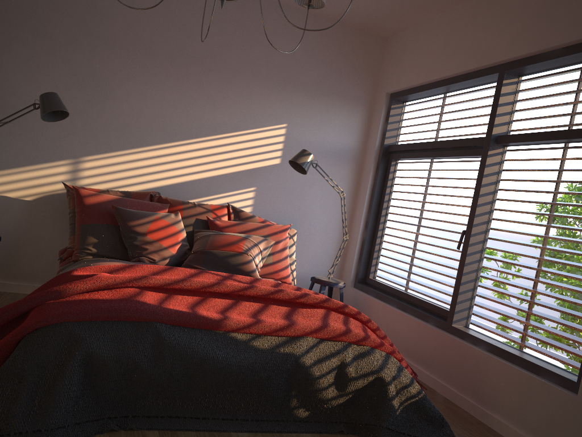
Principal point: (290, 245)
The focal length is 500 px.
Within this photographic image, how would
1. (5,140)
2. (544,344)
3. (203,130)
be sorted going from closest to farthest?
(544,344)
(5,140)
(203,130)

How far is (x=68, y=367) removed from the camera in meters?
2.14

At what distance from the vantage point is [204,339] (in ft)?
8.07

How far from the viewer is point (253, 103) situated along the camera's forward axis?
466 centimetres

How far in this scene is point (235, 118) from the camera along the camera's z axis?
4.62m

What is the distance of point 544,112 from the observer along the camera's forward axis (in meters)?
3.28

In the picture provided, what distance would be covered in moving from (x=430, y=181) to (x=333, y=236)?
120 cm

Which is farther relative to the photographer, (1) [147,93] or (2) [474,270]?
(1) [147,93]

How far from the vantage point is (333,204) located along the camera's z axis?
5.07 m

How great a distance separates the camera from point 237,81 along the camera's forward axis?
458 cm

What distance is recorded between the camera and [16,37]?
3.95 m

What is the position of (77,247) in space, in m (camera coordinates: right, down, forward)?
(-1.54, 0.01, 3.62)

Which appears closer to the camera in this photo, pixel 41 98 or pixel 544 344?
pixel 544 344

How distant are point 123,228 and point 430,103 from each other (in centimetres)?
283

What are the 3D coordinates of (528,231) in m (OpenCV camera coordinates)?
(1.54, -0.10, 3.27)

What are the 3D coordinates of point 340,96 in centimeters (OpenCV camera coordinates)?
(48, -147, 494)

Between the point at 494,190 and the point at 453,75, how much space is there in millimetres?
1041

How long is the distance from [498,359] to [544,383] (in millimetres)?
357

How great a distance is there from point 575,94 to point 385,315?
2204 millimetres

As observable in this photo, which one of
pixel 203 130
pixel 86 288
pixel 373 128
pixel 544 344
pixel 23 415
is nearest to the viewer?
pixel 23 415

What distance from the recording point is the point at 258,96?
4.66m

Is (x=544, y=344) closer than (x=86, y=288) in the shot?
No

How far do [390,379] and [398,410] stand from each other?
0.55 ft
